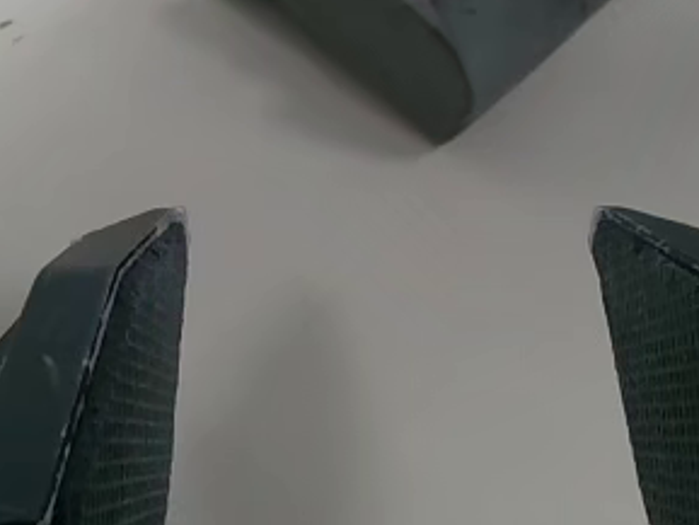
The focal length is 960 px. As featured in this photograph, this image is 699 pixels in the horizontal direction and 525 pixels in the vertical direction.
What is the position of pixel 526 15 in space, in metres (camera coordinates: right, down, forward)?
(0.029, -0.041, 0.158)

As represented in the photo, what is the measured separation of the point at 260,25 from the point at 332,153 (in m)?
0.034

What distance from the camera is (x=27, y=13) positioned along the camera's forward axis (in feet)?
0.600

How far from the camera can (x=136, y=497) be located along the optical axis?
0.079 metres

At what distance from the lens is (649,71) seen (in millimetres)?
178

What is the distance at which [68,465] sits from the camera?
6.4 cm

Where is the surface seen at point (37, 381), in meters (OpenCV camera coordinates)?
(-0.022, 0.008, 0.069)

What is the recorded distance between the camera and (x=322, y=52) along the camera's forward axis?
180 mm

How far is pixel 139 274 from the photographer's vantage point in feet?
0.272

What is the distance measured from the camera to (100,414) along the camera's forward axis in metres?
0.070

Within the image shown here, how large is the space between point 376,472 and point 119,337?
0.222 feet

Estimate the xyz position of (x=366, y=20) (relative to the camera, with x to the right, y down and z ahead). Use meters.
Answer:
(0.003, -0.041, 0.162)

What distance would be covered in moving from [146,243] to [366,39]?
8.9cm

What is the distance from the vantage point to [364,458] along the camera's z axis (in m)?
0.137

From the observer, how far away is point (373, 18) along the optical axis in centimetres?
16.0
